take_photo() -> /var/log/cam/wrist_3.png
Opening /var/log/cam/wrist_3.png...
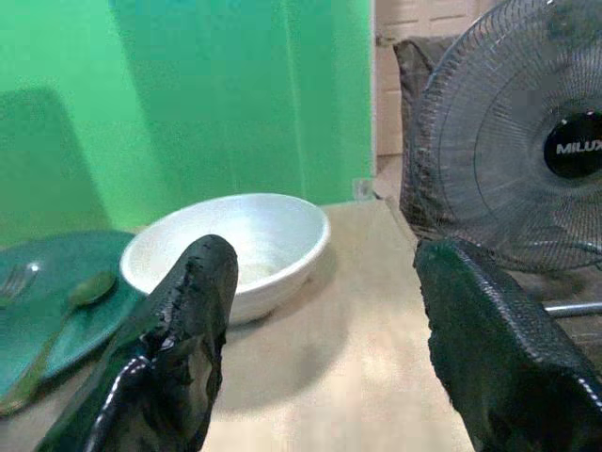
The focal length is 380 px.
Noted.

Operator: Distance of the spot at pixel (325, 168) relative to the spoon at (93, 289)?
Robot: It comes to 27.9 cm.
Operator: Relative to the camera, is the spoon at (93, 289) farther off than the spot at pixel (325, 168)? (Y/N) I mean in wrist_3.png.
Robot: N
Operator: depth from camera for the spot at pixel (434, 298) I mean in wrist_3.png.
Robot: Estimated at 9.0 cm.
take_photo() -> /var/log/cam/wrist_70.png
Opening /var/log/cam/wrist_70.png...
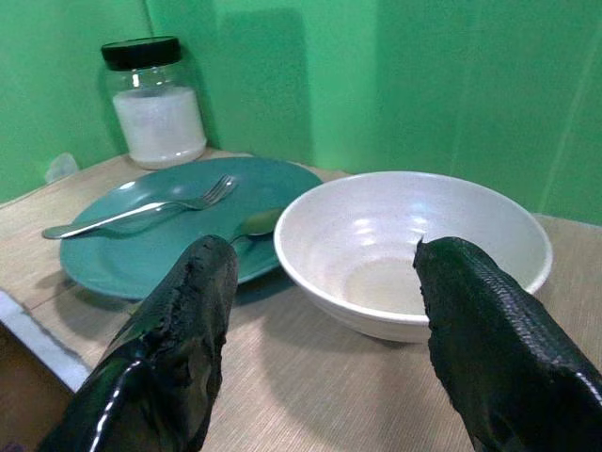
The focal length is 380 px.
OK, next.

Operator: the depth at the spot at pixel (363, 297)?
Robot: Maybe 26.8 cm.
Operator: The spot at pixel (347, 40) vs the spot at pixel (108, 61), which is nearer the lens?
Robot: The spot at pixel (347, 40) is the nearer one.
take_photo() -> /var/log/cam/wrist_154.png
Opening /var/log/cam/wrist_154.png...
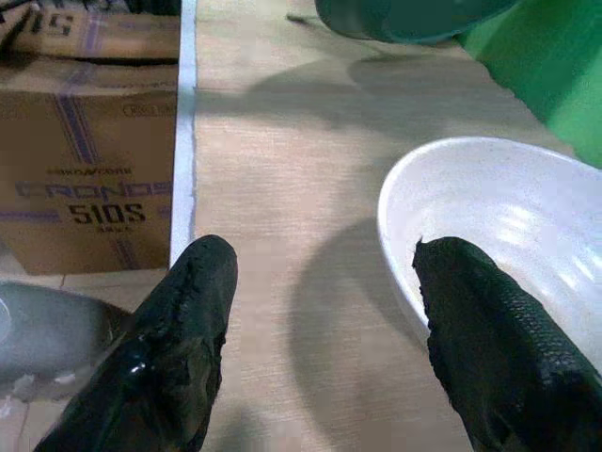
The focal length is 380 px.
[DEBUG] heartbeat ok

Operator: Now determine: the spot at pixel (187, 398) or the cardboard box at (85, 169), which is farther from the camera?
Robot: The cardboard box at (85, 169) is farther.
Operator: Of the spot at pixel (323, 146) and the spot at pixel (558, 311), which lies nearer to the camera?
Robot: Going with the spot at pixel (558, 311).
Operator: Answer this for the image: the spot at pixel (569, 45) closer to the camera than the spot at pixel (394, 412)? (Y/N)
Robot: N
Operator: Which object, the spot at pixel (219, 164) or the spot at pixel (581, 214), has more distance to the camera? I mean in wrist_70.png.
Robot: The spot at pixel (219, 164) lies farther out.
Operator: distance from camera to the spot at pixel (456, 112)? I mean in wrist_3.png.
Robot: Around 58.3 cm.
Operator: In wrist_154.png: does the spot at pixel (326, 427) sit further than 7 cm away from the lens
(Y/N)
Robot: Y
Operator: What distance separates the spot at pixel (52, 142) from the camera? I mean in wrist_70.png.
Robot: That's 51.0 cm.
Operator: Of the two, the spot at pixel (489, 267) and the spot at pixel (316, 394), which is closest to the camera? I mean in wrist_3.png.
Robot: Pretty sure it's the spot at pixel (489, 267).
